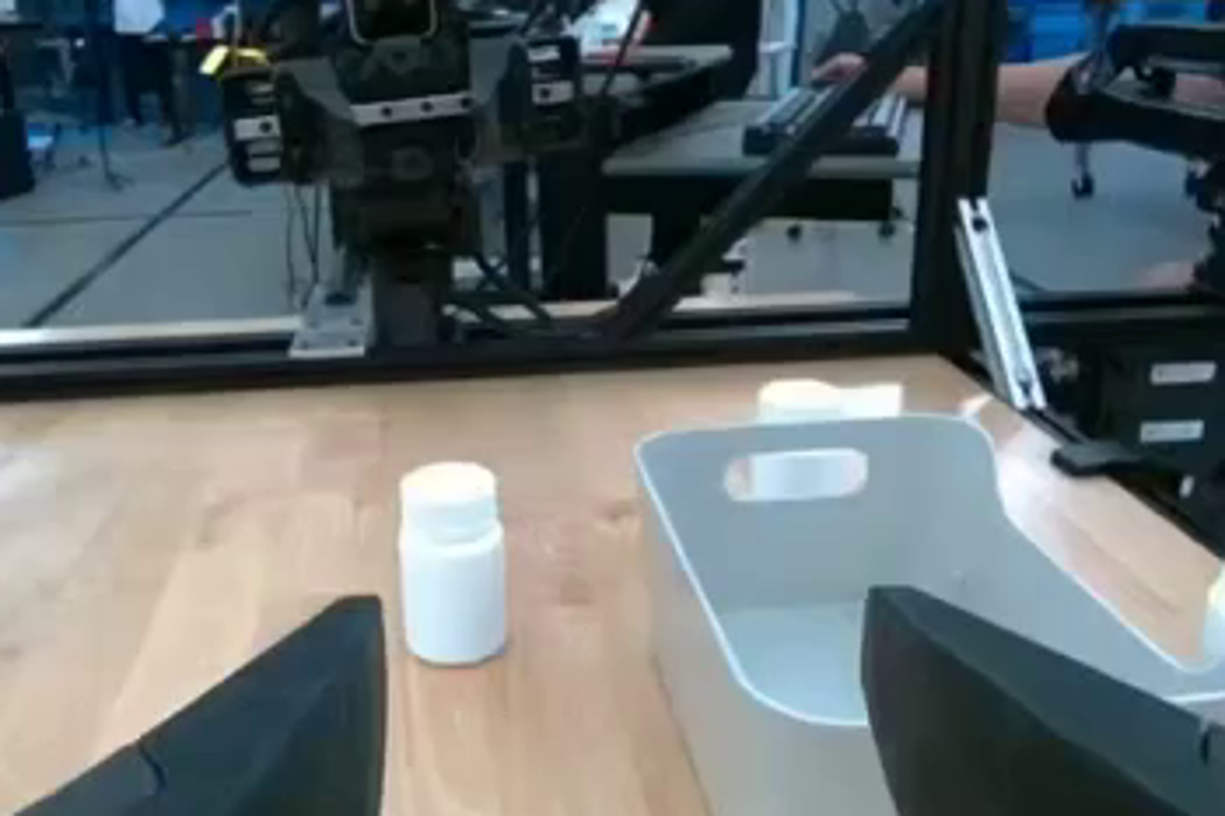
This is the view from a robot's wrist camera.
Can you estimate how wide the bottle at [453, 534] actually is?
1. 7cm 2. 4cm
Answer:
2
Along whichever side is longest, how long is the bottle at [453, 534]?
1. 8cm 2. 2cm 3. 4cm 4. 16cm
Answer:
1
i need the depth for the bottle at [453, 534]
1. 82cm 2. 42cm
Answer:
2
